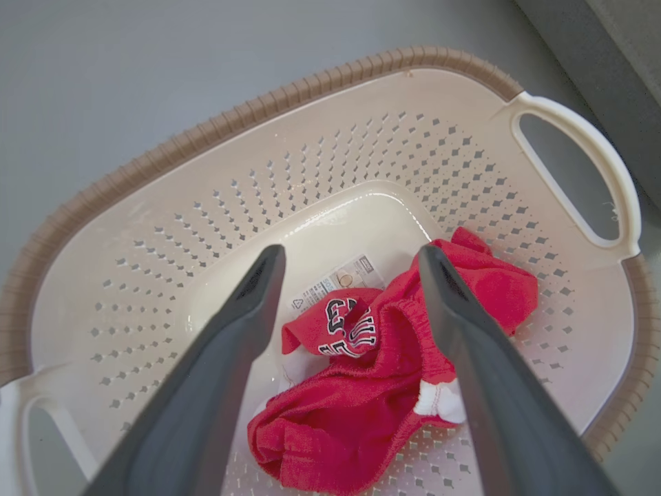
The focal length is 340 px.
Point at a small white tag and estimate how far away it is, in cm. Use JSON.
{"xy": [357, 274], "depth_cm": 30.1}
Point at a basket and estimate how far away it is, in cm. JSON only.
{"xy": [379, 156], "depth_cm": 26.2}
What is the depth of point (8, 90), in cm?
27.9
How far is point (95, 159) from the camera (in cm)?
28.2
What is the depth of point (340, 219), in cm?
30.8
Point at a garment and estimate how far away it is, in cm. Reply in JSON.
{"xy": [330, 431], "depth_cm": 21.1}
